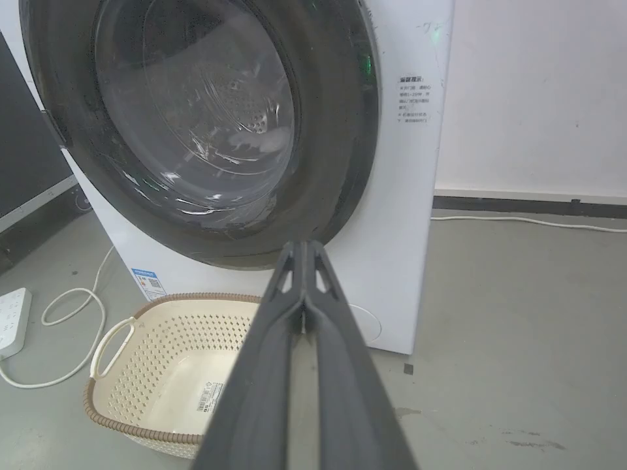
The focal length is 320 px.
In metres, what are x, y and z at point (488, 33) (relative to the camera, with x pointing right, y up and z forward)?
(0.386, 0.445, 0.708)

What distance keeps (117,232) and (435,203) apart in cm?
84.2

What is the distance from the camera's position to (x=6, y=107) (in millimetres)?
896

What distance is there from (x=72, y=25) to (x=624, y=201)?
1.198m

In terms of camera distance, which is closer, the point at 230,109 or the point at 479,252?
the point at 230,109

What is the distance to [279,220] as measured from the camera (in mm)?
421

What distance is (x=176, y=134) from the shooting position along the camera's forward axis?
0.476 m

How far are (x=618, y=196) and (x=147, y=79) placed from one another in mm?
1090

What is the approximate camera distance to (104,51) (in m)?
0.399

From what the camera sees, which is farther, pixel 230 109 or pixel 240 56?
pixel 230 109

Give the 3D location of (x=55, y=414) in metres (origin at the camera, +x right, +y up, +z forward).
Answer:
(-0.503, -0.352, 0.578)

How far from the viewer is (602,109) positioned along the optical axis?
73.5 cm

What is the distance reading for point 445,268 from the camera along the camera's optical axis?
0.797 meters

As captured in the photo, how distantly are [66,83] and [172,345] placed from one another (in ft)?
1.588

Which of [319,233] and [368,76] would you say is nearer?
[368,76]

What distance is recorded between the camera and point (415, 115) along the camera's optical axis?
1.106 ft

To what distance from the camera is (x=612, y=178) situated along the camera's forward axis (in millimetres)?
811

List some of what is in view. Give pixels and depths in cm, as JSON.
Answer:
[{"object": "door", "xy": [337, 162], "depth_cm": 34.4}]
